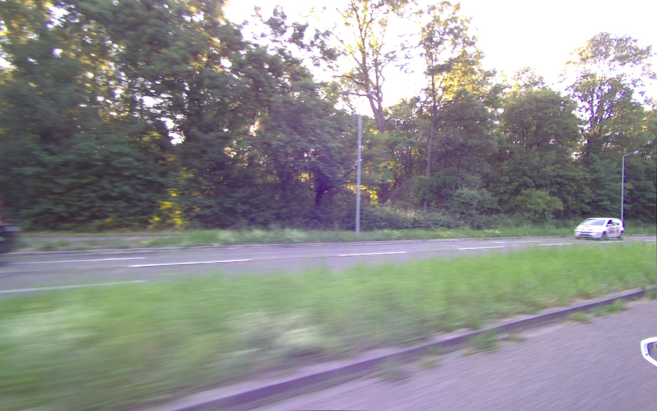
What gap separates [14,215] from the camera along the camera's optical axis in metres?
8.17

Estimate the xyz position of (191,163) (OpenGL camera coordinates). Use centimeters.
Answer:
(-722, 221, -1748)

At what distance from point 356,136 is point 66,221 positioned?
50.2 ft

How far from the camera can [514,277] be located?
569cm

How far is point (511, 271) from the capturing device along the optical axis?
19.0ft

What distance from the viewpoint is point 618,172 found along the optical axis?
1559 inches

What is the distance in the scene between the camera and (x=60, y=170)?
16.8 meters

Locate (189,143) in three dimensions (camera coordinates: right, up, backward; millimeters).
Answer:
(-7346, 3220, -17534)

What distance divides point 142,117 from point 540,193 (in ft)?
111

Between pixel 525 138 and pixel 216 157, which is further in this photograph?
pixel 525 138

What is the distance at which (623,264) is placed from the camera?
7.49 meters

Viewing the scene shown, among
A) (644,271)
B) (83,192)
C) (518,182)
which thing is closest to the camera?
(644,271)

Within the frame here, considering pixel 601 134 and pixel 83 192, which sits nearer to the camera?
pixel 83 192

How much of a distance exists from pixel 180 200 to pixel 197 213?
1.14m

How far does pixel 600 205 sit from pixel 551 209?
46.5ft

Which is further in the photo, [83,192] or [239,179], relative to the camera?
[239,179]

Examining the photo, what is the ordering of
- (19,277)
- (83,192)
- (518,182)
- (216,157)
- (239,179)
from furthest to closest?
(518,182), (239,179), (216,157), (83,192), (19,277)

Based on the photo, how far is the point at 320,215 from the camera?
21802mm

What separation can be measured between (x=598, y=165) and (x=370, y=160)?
3629 centimetres

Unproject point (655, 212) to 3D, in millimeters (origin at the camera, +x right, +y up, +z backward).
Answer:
(42730, -622, -44426)

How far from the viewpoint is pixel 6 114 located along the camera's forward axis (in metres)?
13.7

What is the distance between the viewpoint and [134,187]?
1616 cm

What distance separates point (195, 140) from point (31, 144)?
23.9 feet
